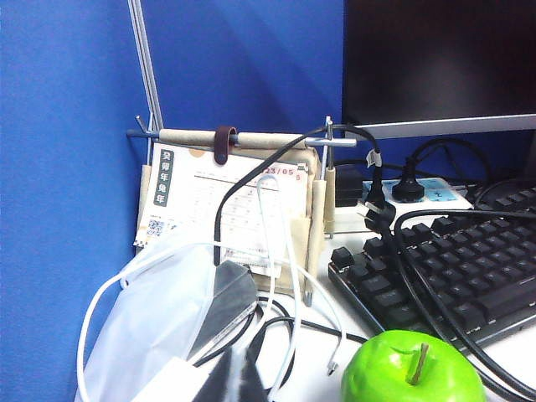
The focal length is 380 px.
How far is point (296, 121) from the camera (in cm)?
53.6
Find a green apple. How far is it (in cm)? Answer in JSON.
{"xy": [400, 366], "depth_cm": 21.6}
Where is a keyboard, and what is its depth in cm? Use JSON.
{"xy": [477, 263], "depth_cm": 34.6}
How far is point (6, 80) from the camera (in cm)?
22.0
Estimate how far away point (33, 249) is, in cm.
23.5
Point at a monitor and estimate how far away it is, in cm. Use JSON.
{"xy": [434, 66], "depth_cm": 37.6}
